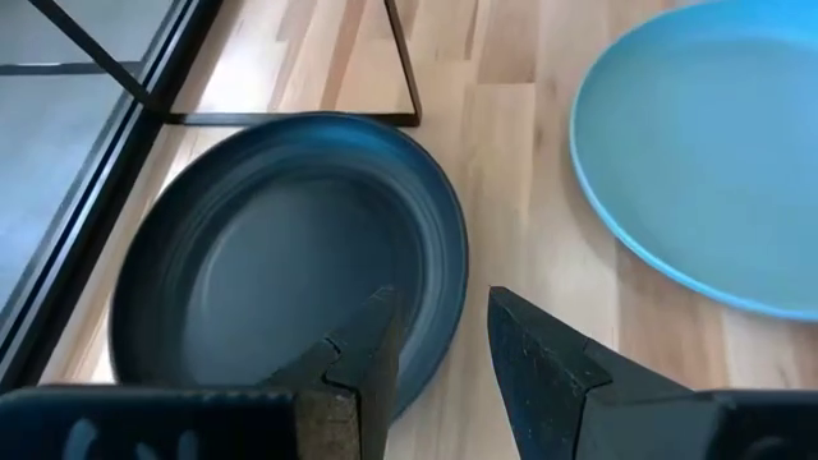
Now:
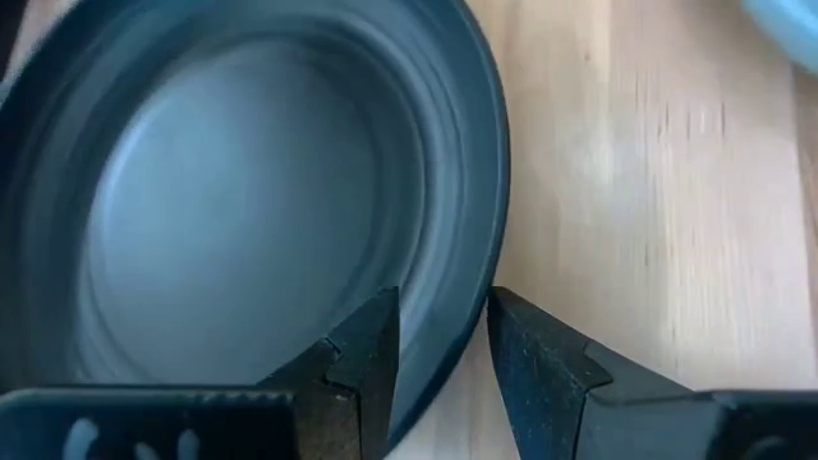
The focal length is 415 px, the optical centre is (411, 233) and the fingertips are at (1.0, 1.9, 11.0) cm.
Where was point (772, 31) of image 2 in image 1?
[600, 221]
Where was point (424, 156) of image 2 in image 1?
[424, 263]
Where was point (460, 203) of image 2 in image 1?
[443, 293]
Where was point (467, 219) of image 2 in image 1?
[446, 302]
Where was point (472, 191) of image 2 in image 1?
[448, 282]
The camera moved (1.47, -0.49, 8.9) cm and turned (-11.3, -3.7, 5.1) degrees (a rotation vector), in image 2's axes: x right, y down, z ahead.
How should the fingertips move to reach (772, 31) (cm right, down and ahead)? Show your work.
Same point in image 1: (600, 221)
Lens distortion: small
Corrected for the turn = (600, 221) rotated by (11.3, 3.7, -5.1) degrees = (634, 116)
Disparity in x = 634 - 772 = -138 px
Pixels from centre = 634 - 411 = 223 px
Depth = (focal length × move right - pixels from centre × move ahead) / disparity = (415 × 1.47 - 223 × 8.9) / (-138) = (610.05 - 1984.7) / (-138) = -1374.65 / (-138) = 10.0 cm
Right of the camera = (x - centre x) × depth / focal length = (772 - 411) × 10.0 / 415 = 8.7 cm
Down from the camera = (y - centre y) × depth / focal length = (31 - 233) × 10.0 / 415 = -4.9 cm
From the fingertips = (right, down, depth) - fingertips = (8.7, -4.9, 10.0) - (1.0, 1.9, 11.0) = (7.7, -6.8, -1.0) cm
Is that point where the fingertips would close? no
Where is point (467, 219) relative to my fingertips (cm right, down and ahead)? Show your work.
Same point in image 1: (446, 302)
Lens distortion: small
Corrected for the turn = (446, 302) rotated by (11.3, 3.7, -5.1) degrees = (475, 215)
Disparity in x = 475 - 467 = 8 px, too small to triangulate
Depth by eye ≈ 11.5 cm
Right of the camera = (x - centre x) × depth / focal length = (467 - 411) × 11.5 / 415 = 1.6 cm
Down from the camera = (y - centre y) × depth / focal length = (219 - 233) × 11.5 / 415 = -0.4 cm
From the fingertips = (right, down, depth) - fingertips = (1.6, -0.4, 11.5) - (1.0, 1.9, 11.0) = (0.6, -2.3, 0.5) cm
Is that point where the fingertips would close? no
